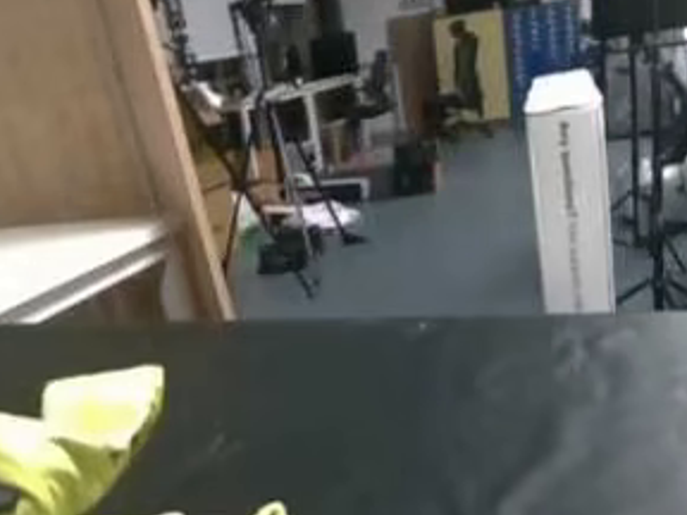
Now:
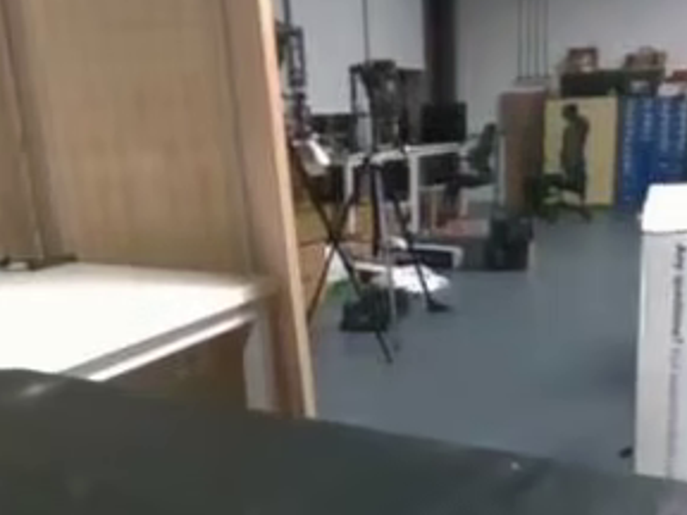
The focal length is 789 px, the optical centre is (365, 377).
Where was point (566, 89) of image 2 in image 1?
[451, 7]
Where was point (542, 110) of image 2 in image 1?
[430, 31]
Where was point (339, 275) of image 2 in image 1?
[250, 220]
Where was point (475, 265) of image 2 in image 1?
[384, 194]
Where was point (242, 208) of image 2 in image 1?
[136, 152]
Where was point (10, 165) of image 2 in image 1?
out of view
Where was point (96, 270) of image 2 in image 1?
out of view
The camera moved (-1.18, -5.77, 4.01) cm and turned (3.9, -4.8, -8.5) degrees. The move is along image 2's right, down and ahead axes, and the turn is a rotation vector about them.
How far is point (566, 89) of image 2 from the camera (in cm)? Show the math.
Match in image 1: (451, 7)
Lens distortion: small
Corrected for the turn = (451, 7) rotated by (-3.9, 4.8, 8.5) degrees = (564, 87)
Disparity in x = 564 - 566 = -2 px, too small to triangulate
Estimated depth: about 640.4 cm
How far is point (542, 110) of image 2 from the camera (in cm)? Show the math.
Match in image 1: (430, 31)
Lens distortion: small
Corrected for the turn = (430, 31) rotated by (-3.9, 4.8, 8.5) degrees = (540, 107)
Disparity in y = 107 - 110 = -3 px, too small to triangulate
Estimated depth: about 638.4 cm
